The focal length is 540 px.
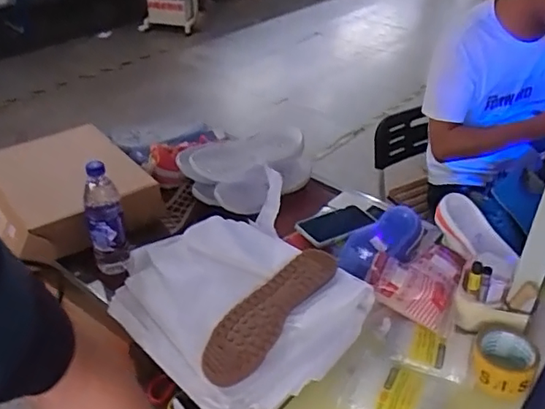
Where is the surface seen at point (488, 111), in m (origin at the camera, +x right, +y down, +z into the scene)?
(0.560, -0.242, 1.406)

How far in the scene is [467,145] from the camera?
135.1 cm

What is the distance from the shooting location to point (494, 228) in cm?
105.4

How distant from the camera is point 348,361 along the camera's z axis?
861 mm

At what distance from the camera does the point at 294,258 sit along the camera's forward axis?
93.9 cm

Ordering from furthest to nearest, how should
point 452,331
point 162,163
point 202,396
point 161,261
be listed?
point 162,163
point 161,261
point 452,331
point 202,396

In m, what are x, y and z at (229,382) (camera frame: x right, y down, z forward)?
(-0.063, 0.262, 0.798)

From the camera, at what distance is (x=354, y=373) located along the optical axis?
0.834 metres

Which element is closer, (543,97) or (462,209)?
(462,209)

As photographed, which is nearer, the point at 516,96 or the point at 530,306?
the point at 530,306

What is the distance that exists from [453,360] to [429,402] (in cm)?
8.9

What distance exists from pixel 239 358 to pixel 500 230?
1.900 feet

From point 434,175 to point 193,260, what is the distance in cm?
84.2

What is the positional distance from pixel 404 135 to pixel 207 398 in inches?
45.60

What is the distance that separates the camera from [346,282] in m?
0.910

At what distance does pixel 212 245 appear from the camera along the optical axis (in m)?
1.005

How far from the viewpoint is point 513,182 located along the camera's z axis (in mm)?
1081

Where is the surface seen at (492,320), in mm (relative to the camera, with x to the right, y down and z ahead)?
(371, 195, 915)

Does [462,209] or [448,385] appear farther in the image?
[462,209]

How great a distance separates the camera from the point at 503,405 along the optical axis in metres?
0.789

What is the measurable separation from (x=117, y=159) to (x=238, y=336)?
502mm

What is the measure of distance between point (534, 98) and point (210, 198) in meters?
0.907

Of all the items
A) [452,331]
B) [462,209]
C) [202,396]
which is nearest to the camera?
[202,396]
